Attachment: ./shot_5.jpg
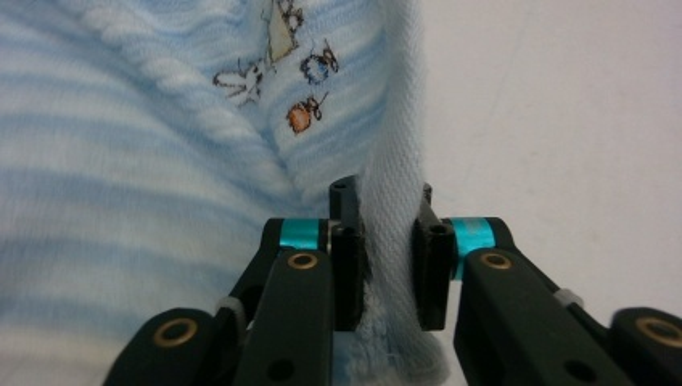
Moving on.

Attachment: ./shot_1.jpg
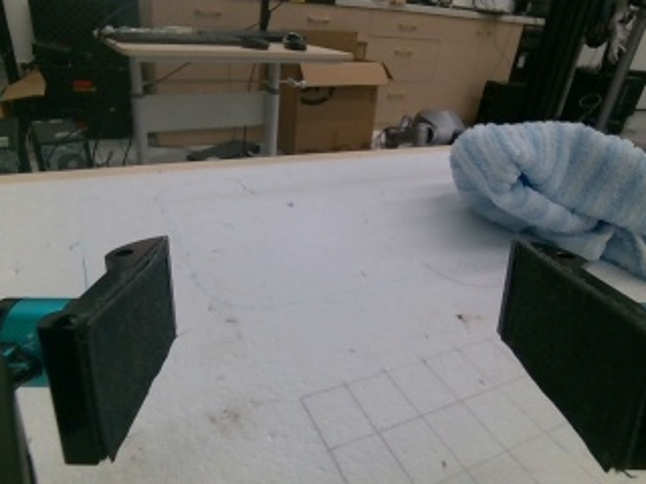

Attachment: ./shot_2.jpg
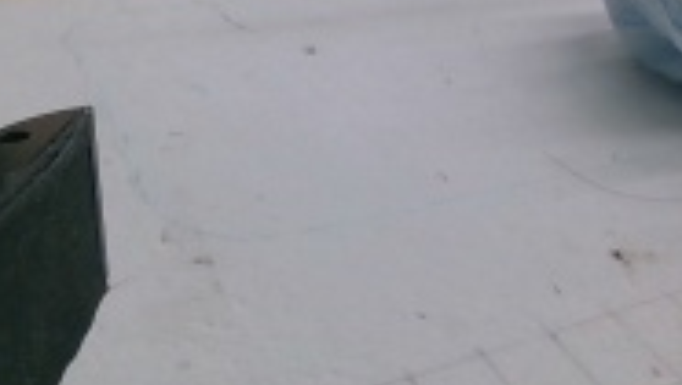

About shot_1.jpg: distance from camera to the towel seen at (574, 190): 279mm.
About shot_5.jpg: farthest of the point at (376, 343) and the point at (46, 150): The point at (46, 150).
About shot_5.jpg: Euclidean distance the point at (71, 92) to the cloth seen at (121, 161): 44mm.
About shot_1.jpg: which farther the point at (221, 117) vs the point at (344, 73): The point at (344, 73).
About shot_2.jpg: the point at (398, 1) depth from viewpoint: 390mm.
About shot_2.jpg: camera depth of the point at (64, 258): 88mm.
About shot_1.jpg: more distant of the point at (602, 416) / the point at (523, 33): The point at (523, 33).
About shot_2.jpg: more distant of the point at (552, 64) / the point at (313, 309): The point at (552, 64).
